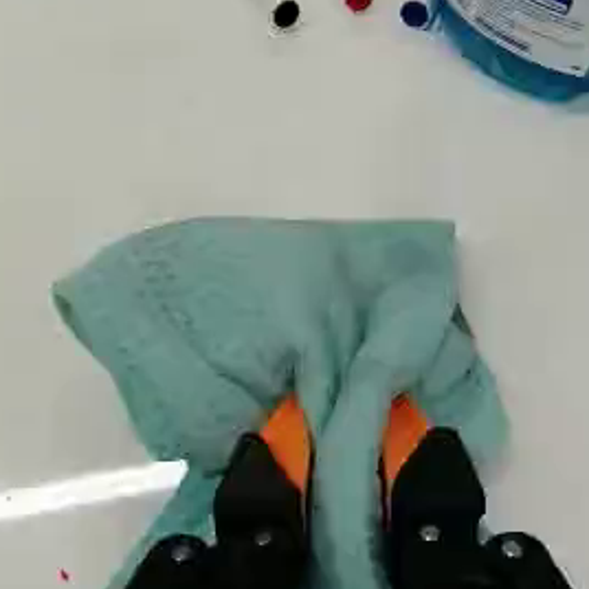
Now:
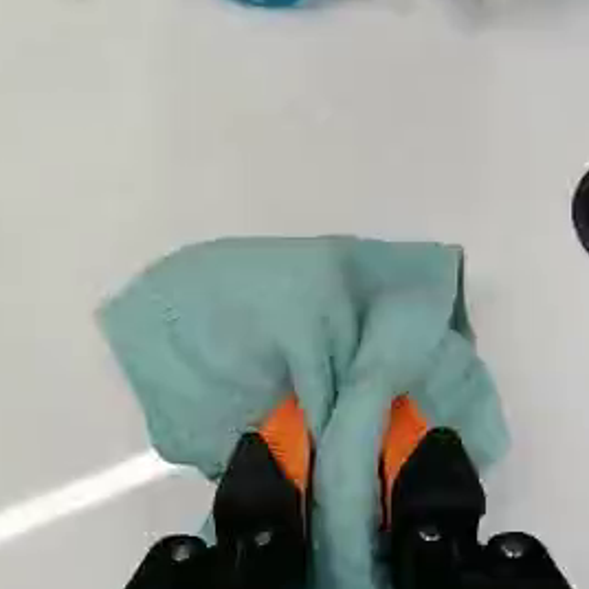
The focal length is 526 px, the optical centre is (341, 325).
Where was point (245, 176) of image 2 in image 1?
[500, 335]
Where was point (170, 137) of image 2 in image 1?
hidden
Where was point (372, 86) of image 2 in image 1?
out of view
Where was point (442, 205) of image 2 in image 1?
out of view
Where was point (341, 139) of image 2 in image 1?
out of view
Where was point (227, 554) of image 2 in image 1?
on the gripper
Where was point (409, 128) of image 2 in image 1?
out of view
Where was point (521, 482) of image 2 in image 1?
out of view
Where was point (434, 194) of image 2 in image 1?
out of view
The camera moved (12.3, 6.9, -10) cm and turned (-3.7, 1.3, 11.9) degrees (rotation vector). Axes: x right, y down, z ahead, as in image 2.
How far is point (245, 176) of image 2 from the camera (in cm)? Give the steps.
Match in image 1: (500, 335)
Lens distortion: small
With the camera's turn undone = (500, 335) rotated by (3.7, -1.3, -11.9) degrees = (483, 270)
Shift in x = 483 - 245 = 238 px
Pixels from centre = 483 - 341 = 142 px
Depth = (focal length * move right - pixels from centre * move ahead) / shift = (526 * 12.3 - 142 * (-10)) / 238 = (6469.8 - (-1420)) / 238 = 7889.8 / 238 = 33.2 cm
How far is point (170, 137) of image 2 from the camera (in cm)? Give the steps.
Match in image 1: hidden, so can't triangulate
Depth ~ 34.5 cm
